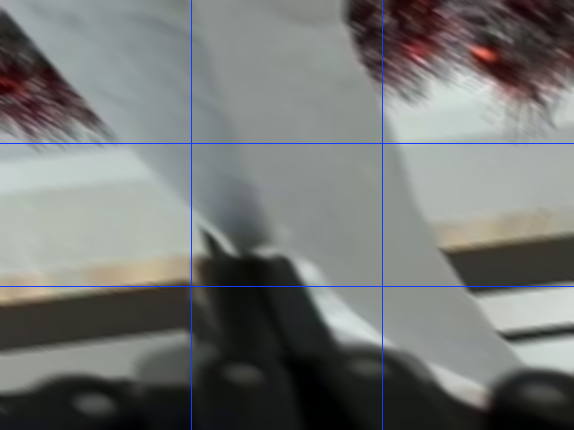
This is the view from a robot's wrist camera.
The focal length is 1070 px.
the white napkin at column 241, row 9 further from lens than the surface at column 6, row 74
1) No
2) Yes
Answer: 1)
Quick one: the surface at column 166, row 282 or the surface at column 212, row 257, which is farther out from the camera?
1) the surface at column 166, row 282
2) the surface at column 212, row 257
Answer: 1)
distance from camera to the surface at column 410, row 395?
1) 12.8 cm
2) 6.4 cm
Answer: 1)
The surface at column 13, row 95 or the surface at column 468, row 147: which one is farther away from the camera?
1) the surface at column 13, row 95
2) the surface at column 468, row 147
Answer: 2)
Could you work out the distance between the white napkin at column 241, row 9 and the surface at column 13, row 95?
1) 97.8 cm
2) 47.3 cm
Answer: 2)
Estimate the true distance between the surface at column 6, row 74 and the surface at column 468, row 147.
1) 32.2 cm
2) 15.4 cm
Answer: 1)
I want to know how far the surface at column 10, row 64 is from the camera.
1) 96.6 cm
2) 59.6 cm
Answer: 2)
